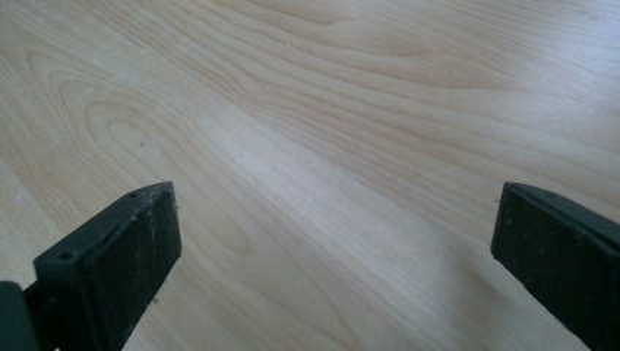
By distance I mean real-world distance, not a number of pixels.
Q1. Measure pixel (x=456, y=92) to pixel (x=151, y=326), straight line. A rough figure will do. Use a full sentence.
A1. The straight-line distance between pixel (x=456, y=92) and pixel (x=151, y=326) is 156 millimeters.

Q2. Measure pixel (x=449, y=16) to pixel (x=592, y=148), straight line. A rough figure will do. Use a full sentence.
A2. The straight-line distance between pixel (x=449, y=16) and pixel (x=592, y=148) is 97 millimeters.

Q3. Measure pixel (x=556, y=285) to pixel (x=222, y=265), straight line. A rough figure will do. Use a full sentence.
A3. The straight-line distance between pixel (x=556, y=285) and pixel (x=222, y=265) is 99 millimeters.

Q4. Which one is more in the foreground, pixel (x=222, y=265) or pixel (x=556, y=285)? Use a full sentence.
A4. Measured from the camera, the closer of pixel (x=222, y=265) and pixel (x=556, y=285) is pixel (x=556, y=285).

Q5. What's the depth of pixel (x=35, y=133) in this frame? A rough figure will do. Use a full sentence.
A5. The range from the camera to pixel (x=35, y=133) is 163 millimeters.

